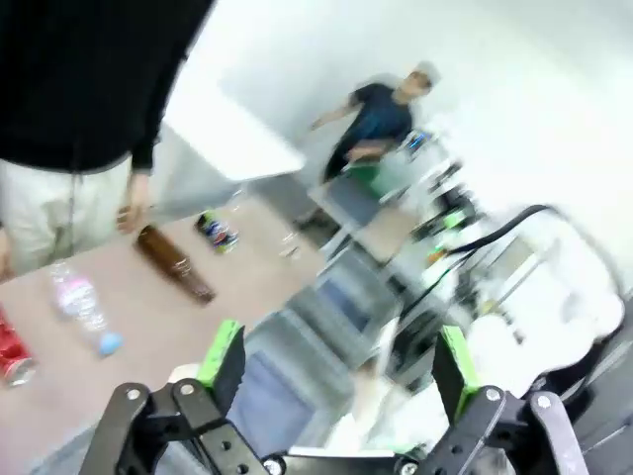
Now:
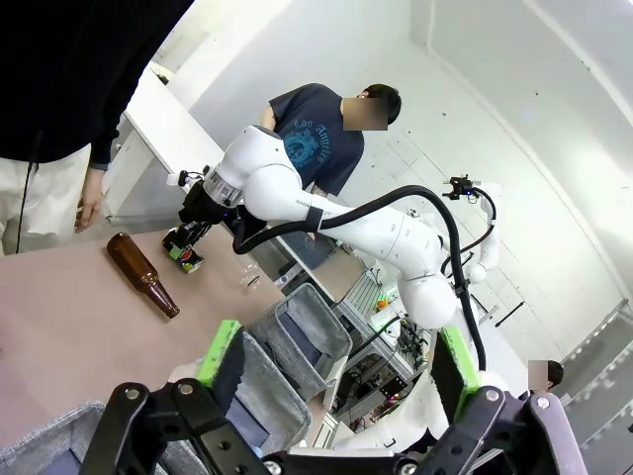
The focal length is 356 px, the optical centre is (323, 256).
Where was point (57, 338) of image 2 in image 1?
[92, 340]
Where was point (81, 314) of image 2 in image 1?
[115, 311]
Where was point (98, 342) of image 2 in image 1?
[133, 337]
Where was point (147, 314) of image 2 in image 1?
[183, 301]
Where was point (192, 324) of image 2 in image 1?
[230, 305]
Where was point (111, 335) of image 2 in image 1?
[146, 329]
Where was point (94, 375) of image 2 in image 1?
[130, 371]
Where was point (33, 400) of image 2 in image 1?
[70, 404]
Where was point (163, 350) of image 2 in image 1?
[201, 336]
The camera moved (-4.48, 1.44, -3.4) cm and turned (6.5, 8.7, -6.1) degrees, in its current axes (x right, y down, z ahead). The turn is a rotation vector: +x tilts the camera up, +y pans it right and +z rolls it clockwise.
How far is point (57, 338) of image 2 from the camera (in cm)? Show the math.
Match in image 1: (92, 340)
Lens distortion: too large to triangulate
Depth ≈ 44.8 cm
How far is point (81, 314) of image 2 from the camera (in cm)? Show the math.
Match in image 1: (115, 311)
Lens distortion: too large to triangulate
Depth ≈ 53.2 cm
